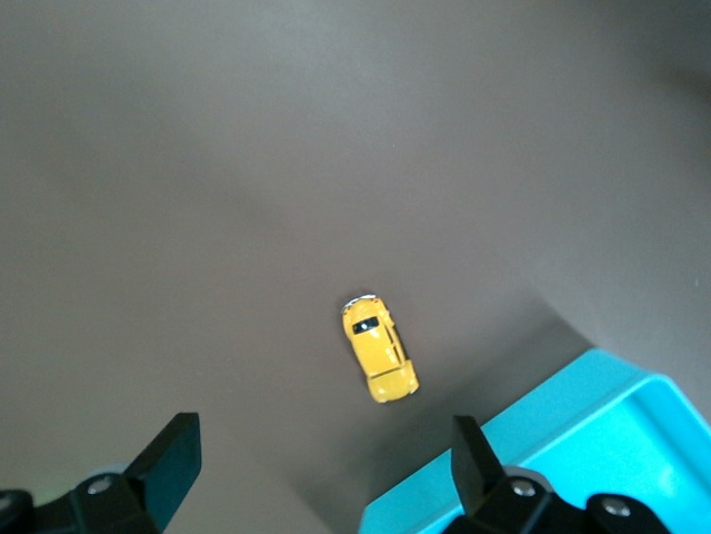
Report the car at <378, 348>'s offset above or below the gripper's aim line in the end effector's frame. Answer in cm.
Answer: Move the gripper 4.2 cm down.
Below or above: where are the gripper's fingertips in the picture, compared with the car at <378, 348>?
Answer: The gripper's fingertips appear below the car at <378, 348> in the picture.
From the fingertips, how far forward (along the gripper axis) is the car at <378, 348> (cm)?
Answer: Roughly 23.5 cm.
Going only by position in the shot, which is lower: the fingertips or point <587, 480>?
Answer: Point <587, 480> is lower in the shot.
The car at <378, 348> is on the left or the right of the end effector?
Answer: Right, as far as I can tell.
